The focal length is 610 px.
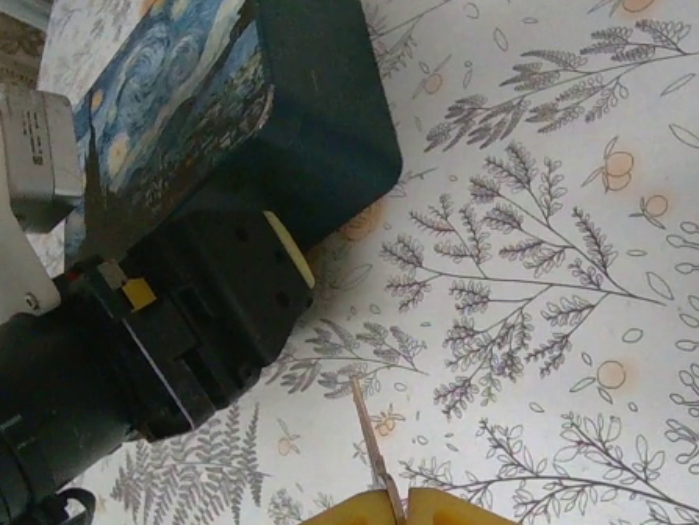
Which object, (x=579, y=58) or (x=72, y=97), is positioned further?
(x=72, y=97)

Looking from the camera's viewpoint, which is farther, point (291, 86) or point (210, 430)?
point (210, 430)

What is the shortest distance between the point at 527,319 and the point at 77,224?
0.768 feet

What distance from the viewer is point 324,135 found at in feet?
0.78

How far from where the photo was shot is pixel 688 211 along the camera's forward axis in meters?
0.18

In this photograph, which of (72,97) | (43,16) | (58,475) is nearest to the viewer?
(58,475)

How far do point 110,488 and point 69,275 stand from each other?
0.783ft

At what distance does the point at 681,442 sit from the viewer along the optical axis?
0.542 feet

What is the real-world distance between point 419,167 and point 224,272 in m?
0.10

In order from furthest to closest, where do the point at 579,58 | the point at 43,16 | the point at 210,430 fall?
the point at 43,16, the point at 210,430, the point at 579,58

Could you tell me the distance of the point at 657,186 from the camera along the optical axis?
0.615 feet

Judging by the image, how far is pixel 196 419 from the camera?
19.9 centimetres

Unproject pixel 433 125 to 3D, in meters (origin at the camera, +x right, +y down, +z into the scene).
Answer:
(0.037, -0.059, 0.264)

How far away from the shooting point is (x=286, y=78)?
0.745 feet

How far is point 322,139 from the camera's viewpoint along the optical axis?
0.24m

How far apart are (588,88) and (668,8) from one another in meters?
0.03

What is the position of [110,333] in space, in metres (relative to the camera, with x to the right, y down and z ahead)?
(-0.077, 0.023, 0.202)

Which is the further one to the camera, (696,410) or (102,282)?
(102,282)

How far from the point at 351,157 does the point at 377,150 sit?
0.01 m

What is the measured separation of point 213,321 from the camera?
217 mm

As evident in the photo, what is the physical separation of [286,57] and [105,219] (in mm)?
124

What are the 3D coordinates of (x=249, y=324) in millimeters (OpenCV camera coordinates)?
(-35, 22, 216)

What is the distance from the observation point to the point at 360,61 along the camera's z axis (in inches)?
11.21
